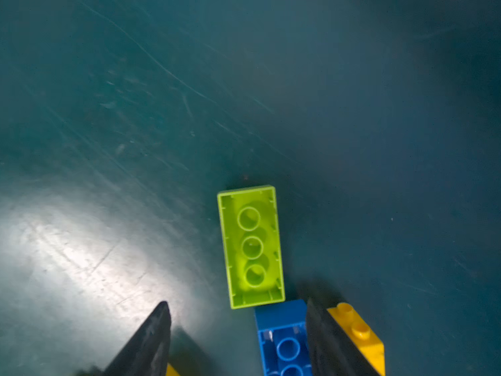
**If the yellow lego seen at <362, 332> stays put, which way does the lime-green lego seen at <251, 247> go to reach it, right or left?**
Right

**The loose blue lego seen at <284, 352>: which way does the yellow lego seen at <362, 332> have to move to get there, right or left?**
Left

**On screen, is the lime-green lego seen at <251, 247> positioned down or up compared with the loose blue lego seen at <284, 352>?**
Up

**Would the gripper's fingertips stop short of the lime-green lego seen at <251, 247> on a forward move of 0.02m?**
Yes

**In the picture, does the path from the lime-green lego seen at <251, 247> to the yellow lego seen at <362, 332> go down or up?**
Down

